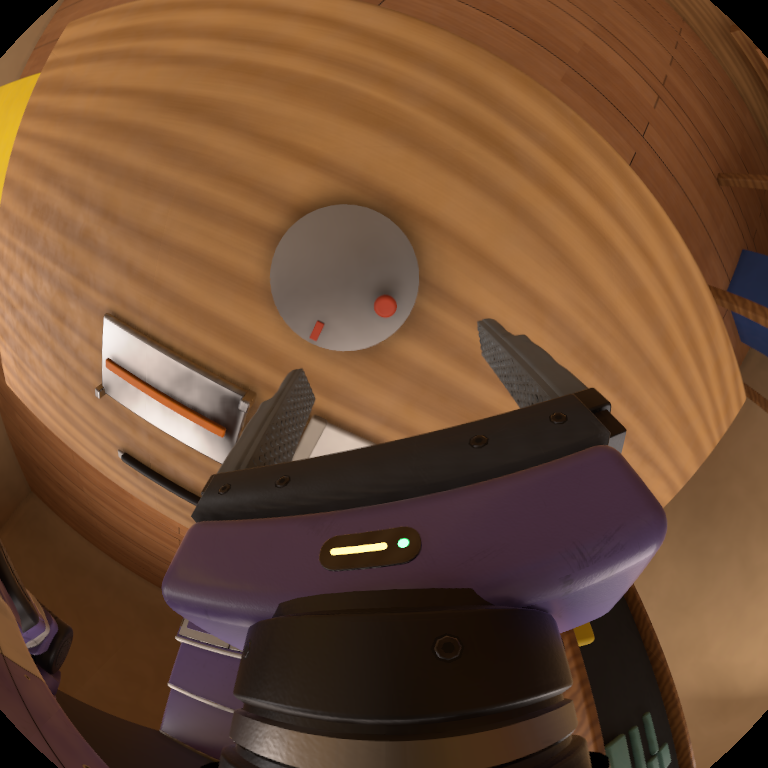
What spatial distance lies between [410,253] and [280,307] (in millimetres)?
132

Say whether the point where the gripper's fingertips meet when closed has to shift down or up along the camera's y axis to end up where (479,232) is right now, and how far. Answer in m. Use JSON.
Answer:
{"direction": "up", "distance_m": 0.133}

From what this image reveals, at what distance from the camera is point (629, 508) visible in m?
0.04

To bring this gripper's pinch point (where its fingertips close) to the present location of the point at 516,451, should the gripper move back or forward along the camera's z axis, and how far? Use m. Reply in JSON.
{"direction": "back", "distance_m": 0.125}

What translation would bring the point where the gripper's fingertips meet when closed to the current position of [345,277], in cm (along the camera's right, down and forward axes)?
(-4.0, -8.3, 7.7)

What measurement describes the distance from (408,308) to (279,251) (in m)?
0.13

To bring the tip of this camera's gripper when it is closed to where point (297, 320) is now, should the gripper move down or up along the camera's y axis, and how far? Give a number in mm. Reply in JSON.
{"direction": "up", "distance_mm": 48}

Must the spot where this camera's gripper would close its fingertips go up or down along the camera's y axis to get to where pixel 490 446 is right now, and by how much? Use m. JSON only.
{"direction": "down", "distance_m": 0.028}

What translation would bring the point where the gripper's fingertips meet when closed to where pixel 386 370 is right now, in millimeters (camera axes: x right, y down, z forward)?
(-2, -1, 143)

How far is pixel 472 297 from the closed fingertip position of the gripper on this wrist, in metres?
0.15

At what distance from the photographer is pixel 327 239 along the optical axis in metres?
0.25

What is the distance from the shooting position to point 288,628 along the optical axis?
0.03 m

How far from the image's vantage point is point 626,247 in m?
0.25

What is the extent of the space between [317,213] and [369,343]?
0.436 feet

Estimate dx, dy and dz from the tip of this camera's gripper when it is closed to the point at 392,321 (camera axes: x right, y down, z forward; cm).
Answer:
(0.3, -4.5, 9.6)

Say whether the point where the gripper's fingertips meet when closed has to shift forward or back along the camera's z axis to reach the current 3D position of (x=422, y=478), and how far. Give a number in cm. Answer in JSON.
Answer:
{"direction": "back", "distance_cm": 12.3}

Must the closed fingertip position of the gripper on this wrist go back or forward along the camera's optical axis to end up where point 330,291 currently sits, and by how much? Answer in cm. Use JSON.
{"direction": "forward", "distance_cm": 8.3}

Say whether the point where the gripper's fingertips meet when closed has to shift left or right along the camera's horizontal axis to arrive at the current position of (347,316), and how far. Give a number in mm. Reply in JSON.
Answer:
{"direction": "left", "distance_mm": 39}

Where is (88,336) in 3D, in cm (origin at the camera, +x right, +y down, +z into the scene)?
(-45.4, -7.3, 30.4)

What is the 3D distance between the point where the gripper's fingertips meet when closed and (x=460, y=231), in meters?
0.17
